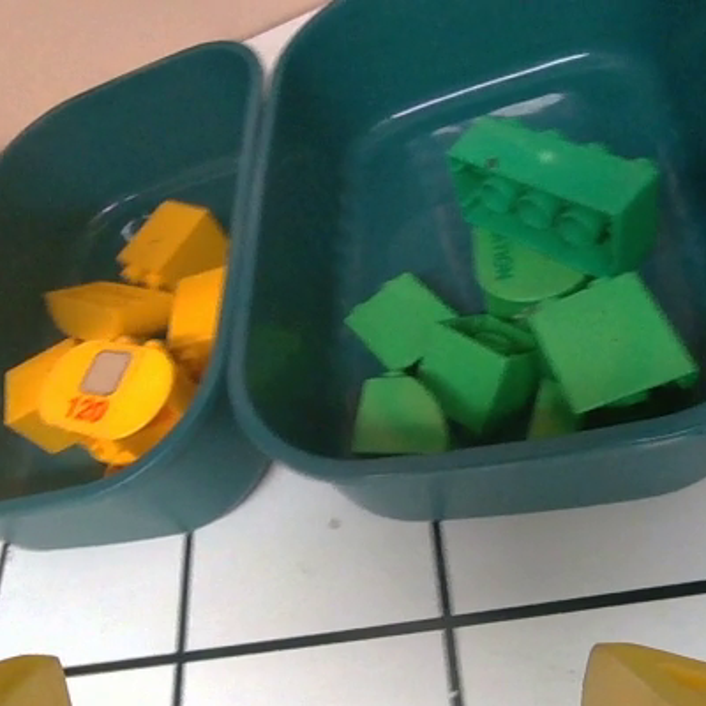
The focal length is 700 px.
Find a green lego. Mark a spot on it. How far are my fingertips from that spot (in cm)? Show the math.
Where the fingertips would meet: at (321, 688), depth ≈ 9.3 cm
Green lego: at (579, 203), depth ≈ 20.2 cm
Ahead = object depth − fingertip depth = 20.2 − 9.3 = 10.9 cm
Right of the fingertips ≈ 7.8 cm
Down from the fingertips ≈ -10.1 cm
Straight-line distance = √(ahead² + right² + down²) = √(10.9² + 7.8² + (-10.1)²) = 16.8 cm
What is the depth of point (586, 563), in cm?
21.4
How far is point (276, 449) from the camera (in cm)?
19.7
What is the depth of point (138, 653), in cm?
26.3
